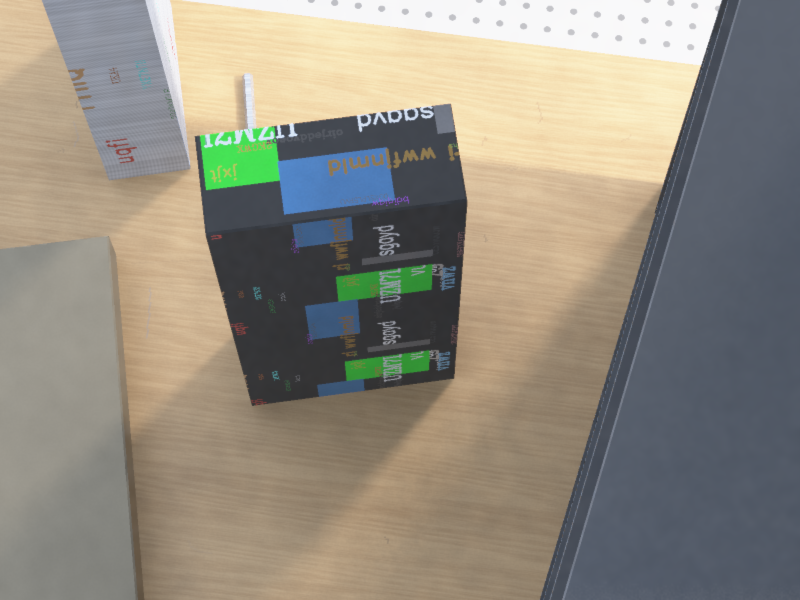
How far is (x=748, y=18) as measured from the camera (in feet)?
1.03

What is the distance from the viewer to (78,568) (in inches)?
28.70

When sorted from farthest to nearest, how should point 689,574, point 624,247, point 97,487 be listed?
point 624,247
point 97,487
point 689,574

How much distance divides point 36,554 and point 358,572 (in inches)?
5.28

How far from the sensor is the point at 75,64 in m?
0.71

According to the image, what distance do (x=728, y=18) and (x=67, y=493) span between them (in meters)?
0.38

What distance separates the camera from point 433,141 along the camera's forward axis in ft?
2.00

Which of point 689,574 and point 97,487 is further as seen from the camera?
point 97,487

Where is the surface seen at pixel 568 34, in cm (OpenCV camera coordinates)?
(15.6, -24.5, 163.9)

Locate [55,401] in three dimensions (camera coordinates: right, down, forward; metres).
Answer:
(-0.147, 0.043, 0.755)

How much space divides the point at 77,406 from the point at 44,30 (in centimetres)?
19.9

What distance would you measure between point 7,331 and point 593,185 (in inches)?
10.68

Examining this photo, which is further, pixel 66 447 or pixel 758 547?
pixel 66 447

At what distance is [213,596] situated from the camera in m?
0.75

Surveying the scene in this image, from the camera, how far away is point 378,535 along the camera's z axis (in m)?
0.76

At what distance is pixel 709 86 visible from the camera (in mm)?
479

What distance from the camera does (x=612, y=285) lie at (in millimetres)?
797

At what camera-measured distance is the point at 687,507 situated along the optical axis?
11.15 inches

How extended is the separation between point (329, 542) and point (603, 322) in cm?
15.7

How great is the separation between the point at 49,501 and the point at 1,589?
0.04 m

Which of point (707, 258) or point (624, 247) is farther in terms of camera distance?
point (624, 247)

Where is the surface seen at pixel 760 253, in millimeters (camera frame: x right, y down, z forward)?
(61, -8, 299)

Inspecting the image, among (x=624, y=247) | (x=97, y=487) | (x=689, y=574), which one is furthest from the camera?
(x=624, y=247)
